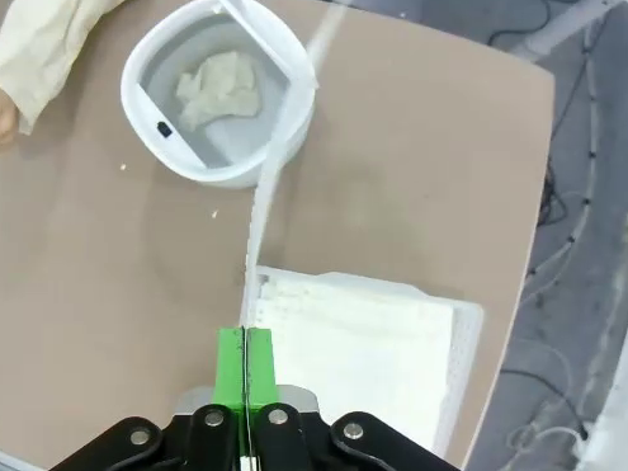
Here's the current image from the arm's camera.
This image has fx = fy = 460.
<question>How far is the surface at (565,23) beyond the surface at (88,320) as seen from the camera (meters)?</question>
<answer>Estimated 0.309 metres.</answer>
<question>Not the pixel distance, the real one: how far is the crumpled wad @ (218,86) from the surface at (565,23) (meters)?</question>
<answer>~0.744 metres</answer>
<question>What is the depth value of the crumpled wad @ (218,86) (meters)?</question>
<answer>Estimated at 0.408 metres.</answer>
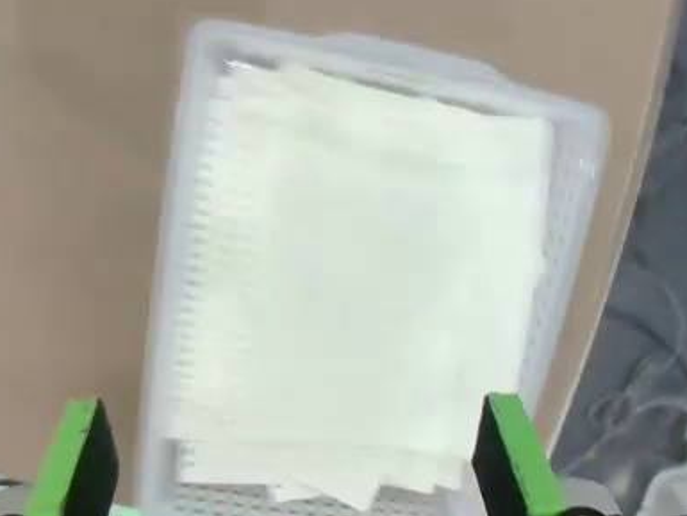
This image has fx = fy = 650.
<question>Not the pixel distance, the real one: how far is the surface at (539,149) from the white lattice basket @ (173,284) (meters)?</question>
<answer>~0.215 metres</answer>
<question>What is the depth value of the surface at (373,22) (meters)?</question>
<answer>Estimated at 0.363 metres.</answer>
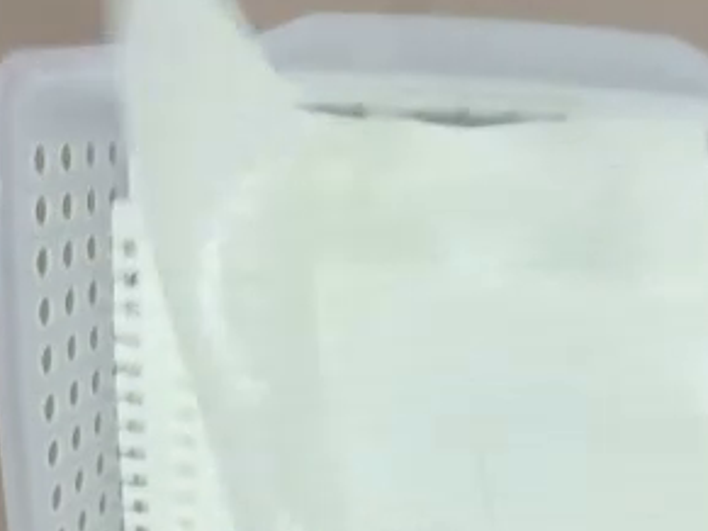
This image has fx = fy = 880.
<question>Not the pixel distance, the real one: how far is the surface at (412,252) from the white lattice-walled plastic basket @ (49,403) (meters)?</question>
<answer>~0.097 metres</answer>
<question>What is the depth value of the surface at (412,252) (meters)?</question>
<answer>Estimated at 0.220 metres.</answer>
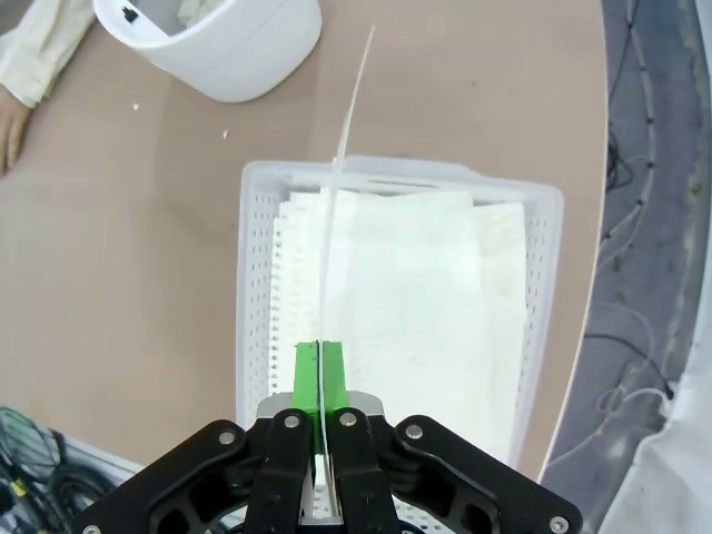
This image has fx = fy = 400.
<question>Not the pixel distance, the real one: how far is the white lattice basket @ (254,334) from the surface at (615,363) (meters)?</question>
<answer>~1.345 metres</answer>
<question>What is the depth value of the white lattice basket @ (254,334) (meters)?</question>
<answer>Estimated at 0.287 metres.</answer>
